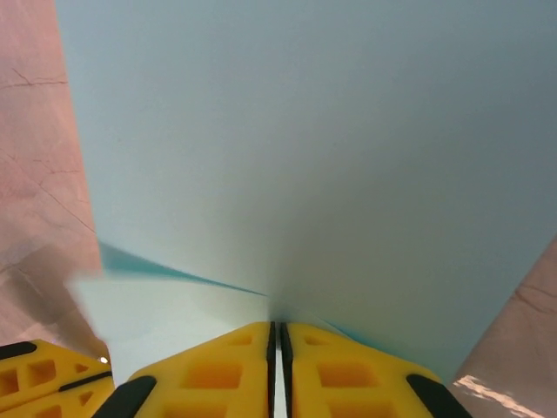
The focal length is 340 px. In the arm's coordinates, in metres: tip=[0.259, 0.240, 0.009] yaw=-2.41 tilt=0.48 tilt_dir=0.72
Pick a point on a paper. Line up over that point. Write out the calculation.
Paper: at (343, 160)
Where the gripper would land: (281, 337)
Offset right in the image ≈ 0.014 m
Offset up in the image ≈ 0.052 m
Image right, in the arm's axes = (cos(yaw), sin(yaw)) = (cos(-2.41), sin(-2.41)) = (-0.744, -0.668)
Image up, in the arm's axes = (-sin(yaw), cos(yaw)) = (0.668, -0.744)
Move = offset right × image right + offset up × image up = 0.014 × (-0.744, -0.668) + 0.052 × (0.668, -0.744) = (0.024, -0.048) m
New position = tip + move = (0.259, 0.240) + (0.024, -0.048) = (0.283, 0.192) m
Distance to move = √(0.024² + (-0.048)²) = 0.054 m
Lined up before moving (within 0.02 m)? 0.054 ≥ 0.02, so no
